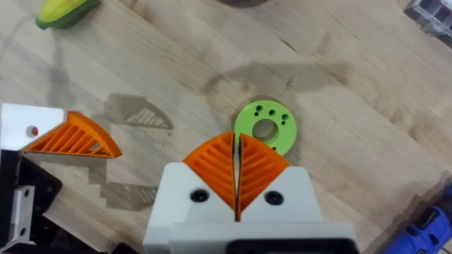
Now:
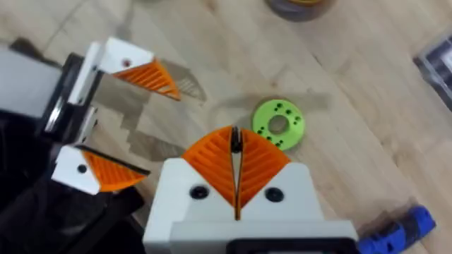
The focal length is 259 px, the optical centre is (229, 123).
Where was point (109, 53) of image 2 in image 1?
[5, 125]
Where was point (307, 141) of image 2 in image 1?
[302, 141]
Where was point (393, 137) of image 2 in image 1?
[403, 110]
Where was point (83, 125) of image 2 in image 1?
[14, 217]
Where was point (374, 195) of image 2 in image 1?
[398, 181]
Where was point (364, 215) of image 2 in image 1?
[392, 207]
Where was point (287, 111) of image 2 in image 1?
[271, 112]
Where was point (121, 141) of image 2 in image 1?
[95, 197]
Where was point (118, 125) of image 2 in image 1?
[86, 182]
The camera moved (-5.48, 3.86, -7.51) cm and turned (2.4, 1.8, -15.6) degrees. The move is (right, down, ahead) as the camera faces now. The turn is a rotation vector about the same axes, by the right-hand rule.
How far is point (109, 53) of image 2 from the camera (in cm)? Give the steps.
Match in image 1: (5, 125)
Lens distortion: small
Without the rotation = (5, 125) rotated by (-2.4, -1.8, 15.6) degrees = (-2, 73)
Shift in x = -2 - 109 = -111 px
Pixels from centre = -2 - 229 = -231 px
Depth = (focal length × move right - pixels from centre × move ahead) / shift = (259 × (-5.48) - (-231) × (-7.51)) / (-111) = (-1419.32 - 1734.81) / (-111) = -3154.13 / (-111) = 28.4 cm
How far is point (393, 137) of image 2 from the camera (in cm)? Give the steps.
Match in image 1: (403, 110)
Lens distortion: small
Without the rotation = (403, 110) rotated by (-2.4, -1.8, 15.6) degrees = (388, 166)
Shift in y = 166 - 137 = 29 px
Pixels from centre = 166 - 123 = 43 px
Depth = (focal length × move down - pixels from centre × move ahead) / shift = (259 × 3.86 - 43 × (-7.51)) / 29 = (999.74 - (-322.93)) / 29 = 1322.67 / 29 = 45.6 cm
